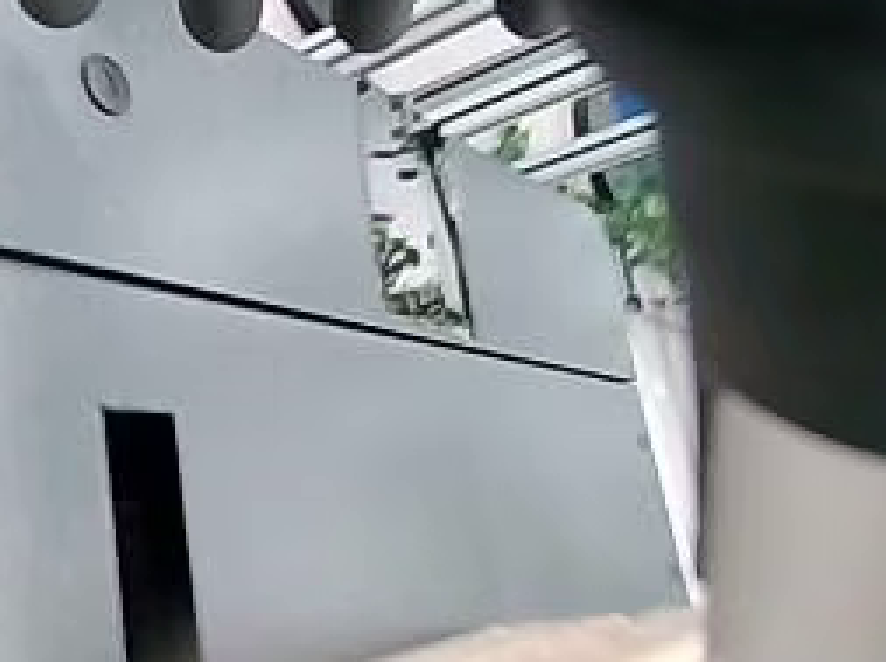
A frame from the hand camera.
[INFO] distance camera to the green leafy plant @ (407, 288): 56.8 cm.
